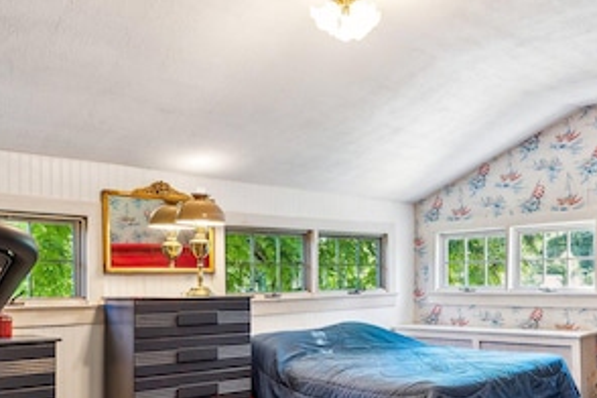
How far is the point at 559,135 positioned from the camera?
4572 millimetres

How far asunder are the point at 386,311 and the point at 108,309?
2.28 metres

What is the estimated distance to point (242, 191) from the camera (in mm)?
4617

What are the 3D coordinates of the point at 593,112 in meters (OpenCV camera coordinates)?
(2.09, -0.63, 4.38)

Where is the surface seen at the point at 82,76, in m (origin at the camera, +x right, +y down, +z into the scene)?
(-0.94, -0.54, 3.33)

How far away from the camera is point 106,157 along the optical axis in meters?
4.05

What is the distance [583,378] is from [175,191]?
2905mm

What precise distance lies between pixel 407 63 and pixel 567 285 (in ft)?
7.01

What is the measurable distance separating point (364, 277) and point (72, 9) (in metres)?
3.12

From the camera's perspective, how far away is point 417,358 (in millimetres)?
3912

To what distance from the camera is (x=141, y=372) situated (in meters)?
3.61

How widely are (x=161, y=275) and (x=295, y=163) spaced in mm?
1115

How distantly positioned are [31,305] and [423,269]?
2994mm

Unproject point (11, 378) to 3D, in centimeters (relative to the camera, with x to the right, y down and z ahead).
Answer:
(-132, 87, 331)

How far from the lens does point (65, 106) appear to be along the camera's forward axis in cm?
353

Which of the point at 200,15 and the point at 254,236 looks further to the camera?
the point at 254,236

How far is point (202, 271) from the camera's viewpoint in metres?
4.35

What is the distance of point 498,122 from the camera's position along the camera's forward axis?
4.41 meters

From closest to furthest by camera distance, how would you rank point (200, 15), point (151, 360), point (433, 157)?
point (200, 15) < point (151, 360) < point (433, 157)

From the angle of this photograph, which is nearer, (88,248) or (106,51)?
(106,51)

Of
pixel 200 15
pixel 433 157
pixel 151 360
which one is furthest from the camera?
pixel 433 157

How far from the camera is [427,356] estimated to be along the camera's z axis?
13.0 feet

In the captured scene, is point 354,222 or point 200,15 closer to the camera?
point 200,15
